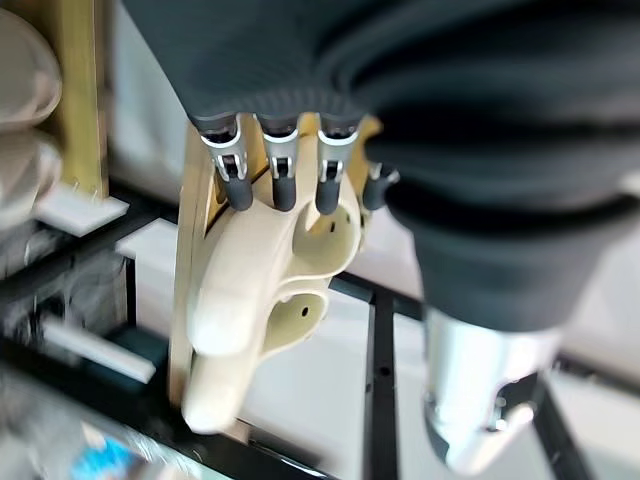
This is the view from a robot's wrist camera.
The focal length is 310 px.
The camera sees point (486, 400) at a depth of 11.1 centimeters.
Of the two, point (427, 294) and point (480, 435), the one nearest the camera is point (427, 294).
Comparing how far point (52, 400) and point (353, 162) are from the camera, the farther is point (353, 162).
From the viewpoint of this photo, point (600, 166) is 4.0 centimeters away.
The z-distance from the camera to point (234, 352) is 16.4 centimeters.
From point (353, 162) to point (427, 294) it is 25.7 centimeters.
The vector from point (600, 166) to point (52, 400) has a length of 28.1 centimeters.
